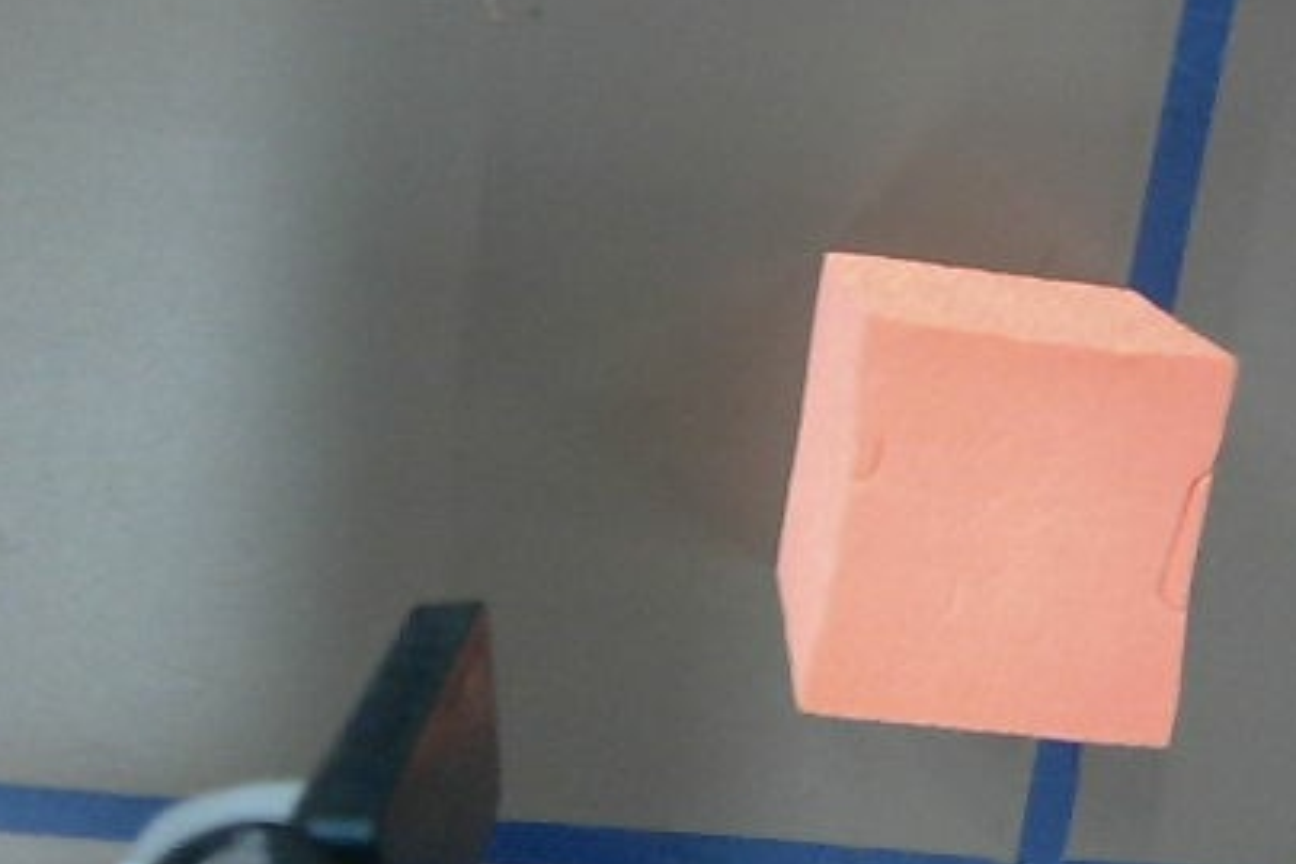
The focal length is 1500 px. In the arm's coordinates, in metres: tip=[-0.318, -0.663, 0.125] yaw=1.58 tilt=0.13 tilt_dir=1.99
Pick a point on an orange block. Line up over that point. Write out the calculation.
Orange block: pixel (1012, 433)
Going straight down, the gripper lands at: (865, 469)
Offset right in the image ≈ 0.022 m
Offset up in the image ≈ 0.005 m
Image right, in the arm's axes = (cos(yaw), sin(yaw)) = (cos(1.58), sin(1.58)) = (-0.009, 1.000)
Image up, in the arm's axes = (-sin(yaw), cos(yaw)) = (-1.000, -0.009)
Move = offset right × image right + offset up × image up = 0.022 × (-0.009, 1.000) + 0.005 × (-1.000, -0.009) = (-0.005, 0.022) m
Target = tip + move = (-0.318, -0.663) + (-0.005, 0.022) = (-0.323, -0.641) m
Distance to move = √((-0.005)² + 0.022²) = 0.023 m
Lined up before moving (within 0.02 m)? 0.023 ≥ 0.02, so no
